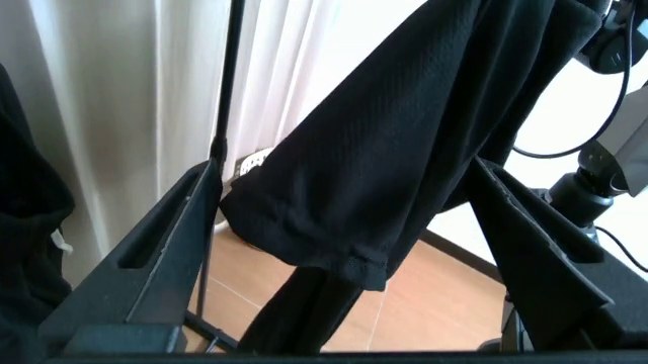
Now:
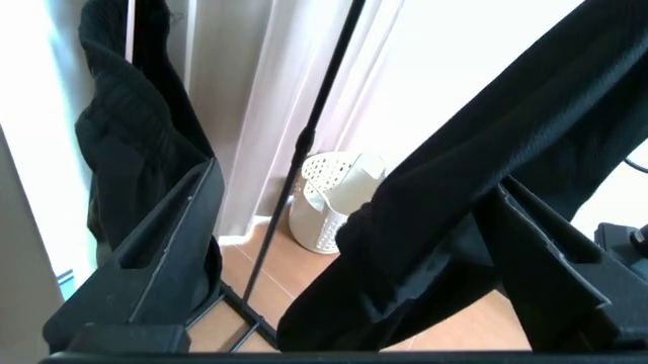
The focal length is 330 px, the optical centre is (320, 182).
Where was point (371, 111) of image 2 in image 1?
[307, 103]
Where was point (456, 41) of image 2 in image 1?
[379, 25]
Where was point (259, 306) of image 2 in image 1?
[216, 320]
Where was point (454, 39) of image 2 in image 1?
[376, 23]
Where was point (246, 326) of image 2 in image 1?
[205, 342]
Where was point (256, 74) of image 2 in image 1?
[159, 86]
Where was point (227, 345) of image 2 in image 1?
out of view
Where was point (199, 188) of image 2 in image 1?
on the gripper
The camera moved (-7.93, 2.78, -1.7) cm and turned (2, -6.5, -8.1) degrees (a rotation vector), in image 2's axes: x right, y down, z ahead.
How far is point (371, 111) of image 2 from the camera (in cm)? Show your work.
Same point in image 1: (307, 103)
Lens distortion: small
Corrected for the turn = (307, 103) rotated by (-2, 6.5, 8.1) degrees = (355, 116)
Disparity in x = 355 - 371 = -16 px
Pixels from centre = 355 - 320 = 35 px
Depth = (focal length * move right - pixels from centre * move ahead) / disparity = (330 * (-7.93) - 35 * (-1.7)) / (-16) = (-2616.9 - (-59.5)) / (-16) = -2557.4 / (-16) = 159.8 cm
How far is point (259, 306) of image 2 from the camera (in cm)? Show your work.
Same point in image 1: (216, 320)
Lens distortion: small
Corrected for the turn = (216, 320) rotated by (-2, 6.5, 8.1) degrees = (236, 316)
Disparity in x = 236 - 259 = -23 px
Pixels from centre = 236 - 320 = -84 px
Depth = (focal length * move right - pixels from centre * move ahead) / disparity = (330 * (-7.93) - (-84) * (-1.7)) / (-23) = (-2616.9 - 142.8) / (-23) = -2759.7 / (-23) = 120.0 cm
